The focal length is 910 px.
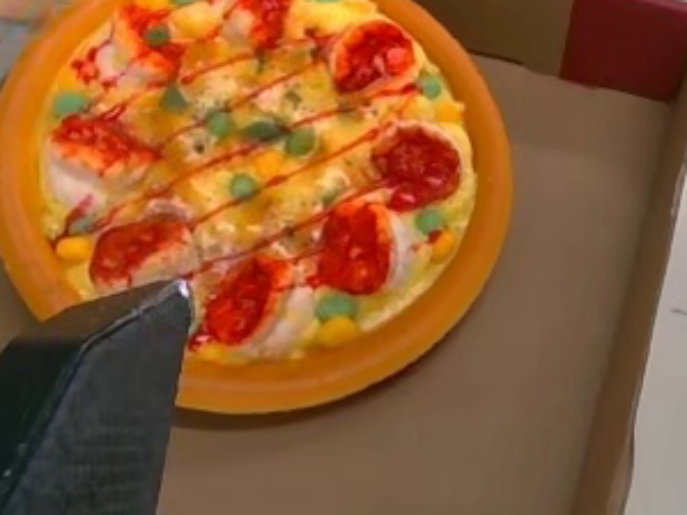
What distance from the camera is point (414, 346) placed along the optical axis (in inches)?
10.64

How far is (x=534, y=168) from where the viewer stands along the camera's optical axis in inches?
12.81

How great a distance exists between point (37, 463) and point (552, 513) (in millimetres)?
208

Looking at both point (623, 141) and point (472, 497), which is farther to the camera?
point (623, 141)

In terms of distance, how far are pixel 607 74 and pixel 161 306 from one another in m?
0.28

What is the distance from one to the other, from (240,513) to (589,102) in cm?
20.0

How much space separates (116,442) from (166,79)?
245 millimetres

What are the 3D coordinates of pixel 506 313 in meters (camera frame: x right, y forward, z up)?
(0.052, 0.290, -0.018)

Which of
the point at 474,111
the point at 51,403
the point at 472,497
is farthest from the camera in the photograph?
the point at 474,111

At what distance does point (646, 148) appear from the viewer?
12.95 inches

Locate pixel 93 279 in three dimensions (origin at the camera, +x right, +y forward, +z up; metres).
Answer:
(-0.075, 0.280, -0.006)

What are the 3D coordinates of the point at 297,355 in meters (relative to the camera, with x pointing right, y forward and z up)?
(-0.013, 0.270, -0.028)

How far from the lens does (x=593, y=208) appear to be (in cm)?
31.4

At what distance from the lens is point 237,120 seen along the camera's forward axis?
306mm

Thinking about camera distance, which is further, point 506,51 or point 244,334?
point 506,51

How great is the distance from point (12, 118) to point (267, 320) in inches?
4.20

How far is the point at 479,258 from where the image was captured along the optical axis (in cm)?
28.8

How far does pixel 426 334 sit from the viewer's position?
10.71 inches

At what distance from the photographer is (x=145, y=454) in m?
0.09

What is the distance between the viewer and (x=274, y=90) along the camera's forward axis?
12.24 inches

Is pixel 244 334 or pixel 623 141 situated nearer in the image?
pixel 244 334

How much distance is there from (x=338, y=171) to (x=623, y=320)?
0.336 feet

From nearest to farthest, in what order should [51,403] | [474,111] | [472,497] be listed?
[51,403], [472,497], [474,111]
